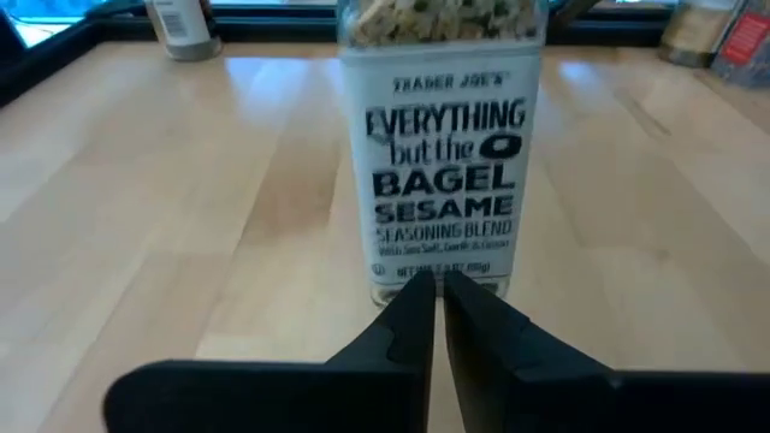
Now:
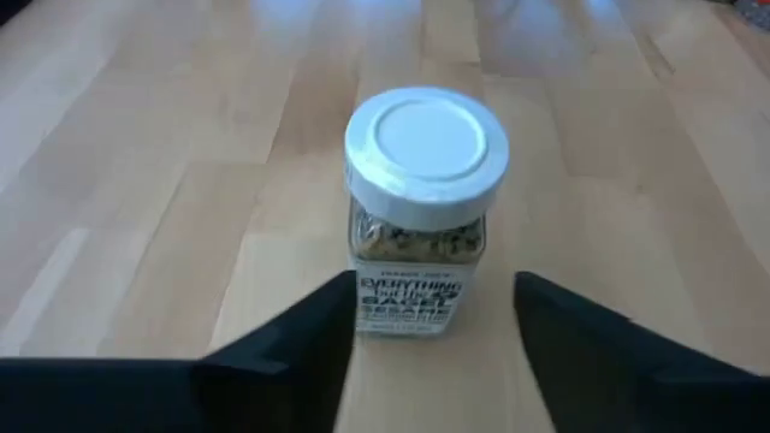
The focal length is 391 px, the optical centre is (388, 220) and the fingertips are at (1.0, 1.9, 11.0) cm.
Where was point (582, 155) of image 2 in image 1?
[592, 223]
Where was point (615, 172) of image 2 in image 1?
[631, 238]
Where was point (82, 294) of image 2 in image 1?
out of view
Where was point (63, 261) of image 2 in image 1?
out of view
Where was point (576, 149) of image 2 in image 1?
[584, 217]
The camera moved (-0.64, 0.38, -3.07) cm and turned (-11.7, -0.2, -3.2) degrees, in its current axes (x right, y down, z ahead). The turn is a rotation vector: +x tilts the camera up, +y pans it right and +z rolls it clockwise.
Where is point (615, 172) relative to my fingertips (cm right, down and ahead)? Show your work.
In image 1: (631, 238)
Lens distortion: small
Corrected for the turn = (631, 238) rotated by (11.7, 0.2, 3.2) degrees = (636, 171)
Disparity in x = 636 - 615 = 21 px
Pixels from centre = 636 - 388 = 248 px
Depth = (focal length * move right - pixels from centre * move ahead) / disparity = (391 * (-0.64) - 248 * (-3.07)) / 21 = (-250.24 - (-761.36)) / 21 = 511.12 / 21 = 24.3 cm
Right of the camera = (x - centre x) * depth / focal length = (615 - 388) * 24.3 / 391 = 14.1 cm
Down from the camera = (y - centre y) * depth / focal length = (172 - 220) * 24.3 / 391 = -3.0 cm
Offset = (right, down, depth) - fingertips = (14.1, -3.0, 24.3) - (1.0, 1.9, 11.0) = (13.1, -4.9, 13.3) cm
Between the fingers? no
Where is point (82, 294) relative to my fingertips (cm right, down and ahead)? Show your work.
In image 1: out of view, so can't triangulate
Depth by eye: about 18.6 cm
Right of the camera: about -14.8 cm
Down from the camera: about 3.5 cm
Offset = (right, down, depth) - fingertips = (-14.8, 3.5, 18.6) - (1.0, 1.9, 11.0) = (-15.8, 1.6, 7.6) cm
Between the fingers? no
